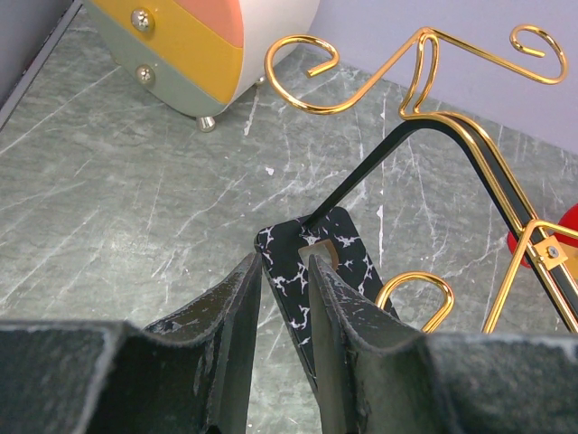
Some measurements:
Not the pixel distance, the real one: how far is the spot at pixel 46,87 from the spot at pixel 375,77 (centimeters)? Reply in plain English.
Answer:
The spot at pixel 46,87 and the spot at pixel 375,77 sit about 44.1 centimeters from each other.
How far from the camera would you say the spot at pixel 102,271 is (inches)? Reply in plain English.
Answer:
The spot at pixel 102,271 has a depth from the camera of 15.1 inches.
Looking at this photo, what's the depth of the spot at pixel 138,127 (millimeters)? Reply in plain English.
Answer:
Along the camera's viewing axis, the spot at pixel 138,127 is 465 millimeters out.
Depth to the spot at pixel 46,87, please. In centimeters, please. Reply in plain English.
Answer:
Seen from the camera, the spot at pixel 46,87 lies at a depth of 44.7 centimeters.
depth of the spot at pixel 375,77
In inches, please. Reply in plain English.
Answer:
Seen from the camera, the spot at pixel 375,77 lies at a depth of 8.2 inches.
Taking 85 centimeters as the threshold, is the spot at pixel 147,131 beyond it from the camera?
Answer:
no
